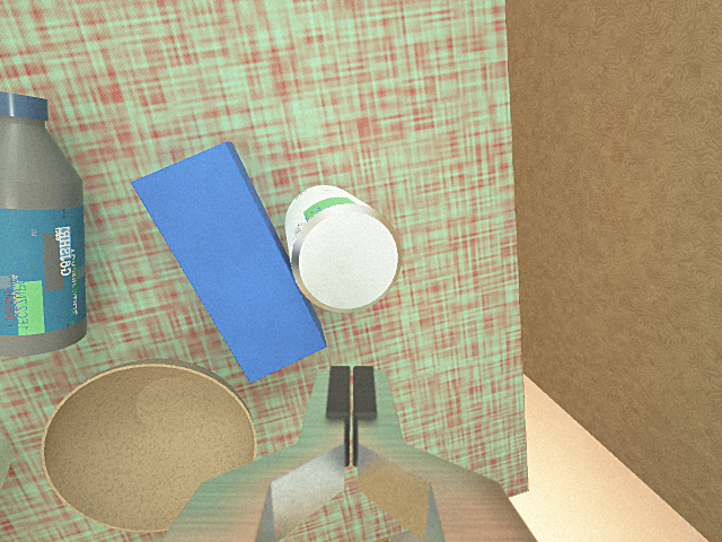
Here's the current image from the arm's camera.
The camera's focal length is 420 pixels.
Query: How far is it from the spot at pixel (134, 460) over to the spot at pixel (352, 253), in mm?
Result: 282
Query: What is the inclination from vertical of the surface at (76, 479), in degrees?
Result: 24
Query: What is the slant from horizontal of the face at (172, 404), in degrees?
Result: 0
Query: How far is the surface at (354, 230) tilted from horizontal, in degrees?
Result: 0
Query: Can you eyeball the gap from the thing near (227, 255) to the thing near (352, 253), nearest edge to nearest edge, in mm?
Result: 6
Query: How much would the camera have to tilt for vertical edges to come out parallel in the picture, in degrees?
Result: 70
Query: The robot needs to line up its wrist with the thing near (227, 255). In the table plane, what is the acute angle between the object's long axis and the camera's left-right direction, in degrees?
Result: 68
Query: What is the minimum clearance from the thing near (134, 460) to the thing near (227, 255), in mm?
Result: 12
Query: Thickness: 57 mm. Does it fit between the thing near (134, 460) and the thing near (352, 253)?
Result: Yes.
